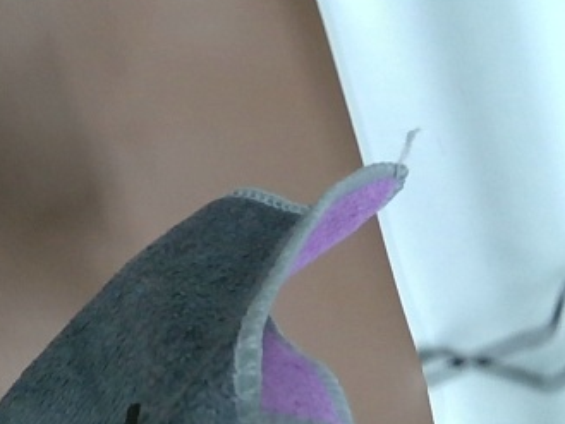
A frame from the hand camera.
Tell me: the towel near (176, 351) or the surface at (31, 332), which is nearer the camera?
A) the surface at (31, 332)
B) the towel near (176, 351)
B)
Estimate, in the real 3D scene, the distance from the towel near (176, 351) to the surface at (311, 270).
A) 0.363 m
B) 0.166 m
A)
Report the depth value at the surface at (498, 375).
A) 1.986 m
B) 1.317 m
C) 0.873 m
D) 0.579 m
D)
Which of the surface at (553, 296) and the surface at (311, 270) is the camera farther from?
A) the surface at (553, 296)
B) the surface at (311, 270)
A)
